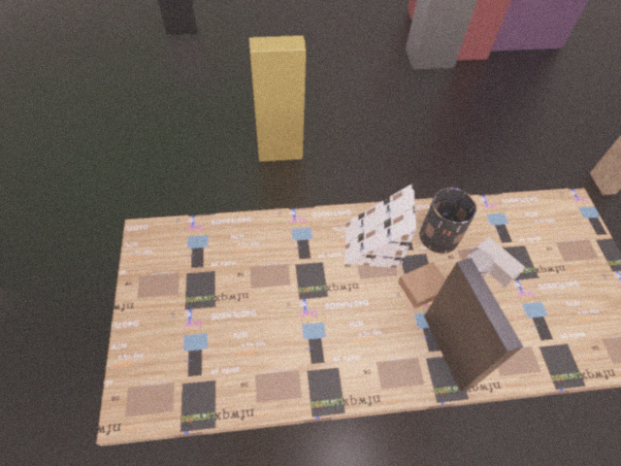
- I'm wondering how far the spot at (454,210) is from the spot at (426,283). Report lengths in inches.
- about 8 inches
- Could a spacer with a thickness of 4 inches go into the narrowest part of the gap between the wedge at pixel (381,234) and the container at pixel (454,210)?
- no
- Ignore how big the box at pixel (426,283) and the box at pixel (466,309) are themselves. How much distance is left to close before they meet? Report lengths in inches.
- about 1 inch
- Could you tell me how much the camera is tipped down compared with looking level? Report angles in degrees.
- about 56°
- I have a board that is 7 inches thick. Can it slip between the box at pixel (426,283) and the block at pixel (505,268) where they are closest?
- no
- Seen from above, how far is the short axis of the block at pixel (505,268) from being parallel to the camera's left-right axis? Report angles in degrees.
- about 42°
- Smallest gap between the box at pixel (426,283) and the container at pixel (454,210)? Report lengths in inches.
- about 2 inches
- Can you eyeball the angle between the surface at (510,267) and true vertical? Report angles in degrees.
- about 89°
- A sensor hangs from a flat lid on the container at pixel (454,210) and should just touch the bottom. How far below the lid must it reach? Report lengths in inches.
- about 5 inches
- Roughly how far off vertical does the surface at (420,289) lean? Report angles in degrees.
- about 90°
